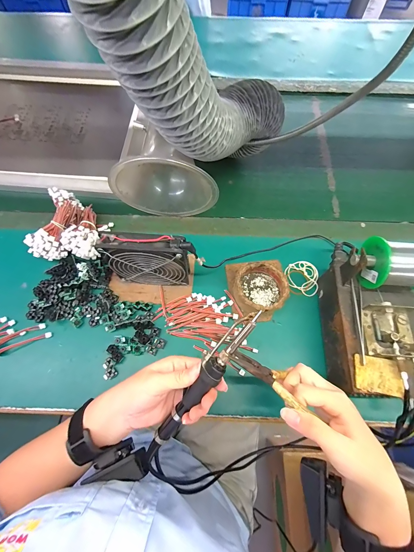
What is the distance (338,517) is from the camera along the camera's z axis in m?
0.253

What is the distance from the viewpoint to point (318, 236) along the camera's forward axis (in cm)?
46.8

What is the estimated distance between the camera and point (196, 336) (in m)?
0.391

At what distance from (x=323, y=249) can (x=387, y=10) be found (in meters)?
2.465

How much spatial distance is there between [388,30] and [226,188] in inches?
31.25

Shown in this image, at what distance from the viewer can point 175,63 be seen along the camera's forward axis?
218 millimetres

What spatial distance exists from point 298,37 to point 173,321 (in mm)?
924

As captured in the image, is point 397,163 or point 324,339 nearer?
point 324,339

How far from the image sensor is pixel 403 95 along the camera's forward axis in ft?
2.157

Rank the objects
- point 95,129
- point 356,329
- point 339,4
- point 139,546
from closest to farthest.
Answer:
point 139,546 → point 356,329 → point 95,129 → point 339,4

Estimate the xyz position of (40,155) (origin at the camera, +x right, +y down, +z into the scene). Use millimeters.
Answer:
(-389, -280, 569)

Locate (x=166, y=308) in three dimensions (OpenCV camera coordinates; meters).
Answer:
(-0.068, 0.055, 0.406)

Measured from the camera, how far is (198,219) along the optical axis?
0.487 metres

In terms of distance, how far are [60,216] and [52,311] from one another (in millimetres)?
161

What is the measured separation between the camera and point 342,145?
575 mm

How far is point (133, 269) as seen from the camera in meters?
0.370

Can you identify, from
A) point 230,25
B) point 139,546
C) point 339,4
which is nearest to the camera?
point 139,546

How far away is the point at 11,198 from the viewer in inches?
20.51

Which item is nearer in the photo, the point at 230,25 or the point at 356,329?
the point at 356,329

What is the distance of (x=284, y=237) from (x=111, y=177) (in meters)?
0.322

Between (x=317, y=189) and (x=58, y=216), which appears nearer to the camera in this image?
(x=58, y=216)

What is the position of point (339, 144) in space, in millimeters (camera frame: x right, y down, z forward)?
(314, -311, 577)

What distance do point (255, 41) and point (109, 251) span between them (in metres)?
0.839
